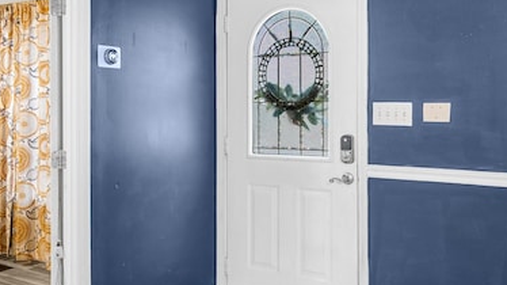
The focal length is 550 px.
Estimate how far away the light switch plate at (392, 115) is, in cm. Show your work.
Endpoints: (372, 113), (412, 113)
Physical span ≈ 23.3 cm
Span in the image = 412 - 372 = 40 px
Depth = focal length * physical span / span in the image = 550 * 23.3 / 40 = 320.4 cm
